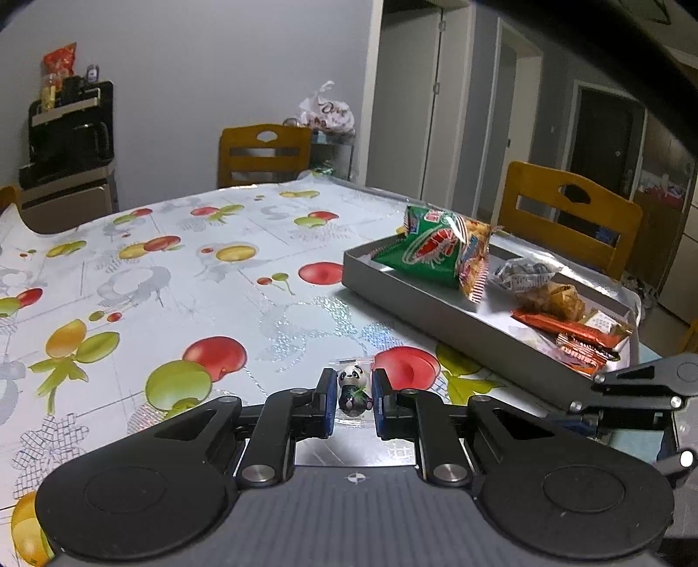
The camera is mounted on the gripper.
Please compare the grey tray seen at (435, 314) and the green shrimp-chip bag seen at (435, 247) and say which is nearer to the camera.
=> grey tray
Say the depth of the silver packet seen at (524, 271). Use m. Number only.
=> 0.319
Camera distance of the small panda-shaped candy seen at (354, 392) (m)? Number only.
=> 0.133
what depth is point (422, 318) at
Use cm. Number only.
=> 28.7
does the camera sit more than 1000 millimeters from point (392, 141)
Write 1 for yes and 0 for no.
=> 1
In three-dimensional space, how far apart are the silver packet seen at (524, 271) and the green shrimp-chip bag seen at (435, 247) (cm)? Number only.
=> 10.2
